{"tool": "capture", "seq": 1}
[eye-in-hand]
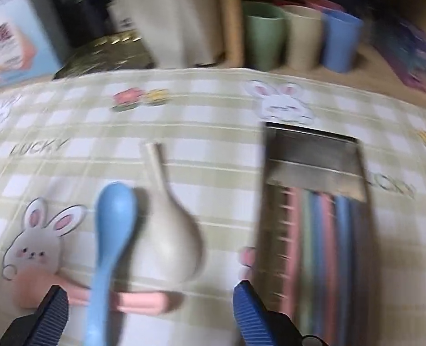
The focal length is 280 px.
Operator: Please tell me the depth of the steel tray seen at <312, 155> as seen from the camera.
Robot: ~264mm
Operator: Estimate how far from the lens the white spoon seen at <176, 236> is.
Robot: ~210mm
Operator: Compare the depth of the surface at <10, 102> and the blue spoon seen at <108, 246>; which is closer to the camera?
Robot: the blue spoon seen at <108, 246>
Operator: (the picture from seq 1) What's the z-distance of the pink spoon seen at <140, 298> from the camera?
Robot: ~179mm
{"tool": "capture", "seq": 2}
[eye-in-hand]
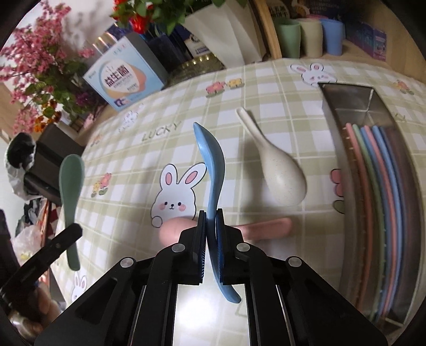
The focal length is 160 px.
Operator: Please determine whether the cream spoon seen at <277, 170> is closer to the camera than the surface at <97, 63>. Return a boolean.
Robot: true
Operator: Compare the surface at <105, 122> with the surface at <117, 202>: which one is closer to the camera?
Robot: the surface at <117, 202>
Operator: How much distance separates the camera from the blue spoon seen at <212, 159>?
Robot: ~122mm
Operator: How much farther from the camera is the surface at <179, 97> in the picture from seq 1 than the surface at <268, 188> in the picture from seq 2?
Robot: 192mm
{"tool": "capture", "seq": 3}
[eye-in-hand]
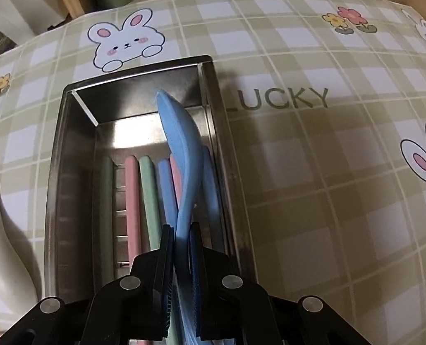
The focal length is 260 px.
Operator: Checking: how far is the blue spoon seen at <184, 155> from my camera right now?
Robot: ~117mm
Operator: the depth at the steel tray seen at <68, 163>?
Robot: ~127mm
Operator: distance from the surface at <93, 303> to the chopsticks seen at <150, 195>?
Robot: ~86mm
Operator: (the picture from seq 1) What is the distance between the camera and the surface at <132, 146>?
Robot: ~297mm
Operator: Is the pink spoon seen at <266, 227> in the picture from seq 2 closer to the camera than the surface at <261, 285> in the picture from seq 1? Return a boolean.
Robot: true
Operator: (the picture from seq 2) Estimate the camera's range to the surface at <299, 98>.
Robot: ~201mm
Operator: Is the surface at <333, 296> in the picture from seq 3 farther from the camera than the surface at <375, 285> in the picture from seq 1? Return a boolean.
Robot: false
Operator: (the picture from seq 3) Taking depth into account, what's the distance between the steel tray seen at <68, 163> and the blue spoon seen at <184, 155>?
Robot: ~68mm
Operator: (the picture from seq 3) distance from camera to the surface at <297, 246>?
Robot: ~138mm
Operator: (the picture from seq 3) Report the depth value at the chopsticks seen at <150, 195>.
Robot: ~144mm
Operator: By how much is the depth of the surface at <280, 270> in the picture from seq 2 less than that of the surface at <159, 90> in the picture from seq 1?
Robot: 306mm
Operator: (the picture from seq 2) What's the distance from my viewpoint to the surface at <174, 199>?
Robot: ~204mm
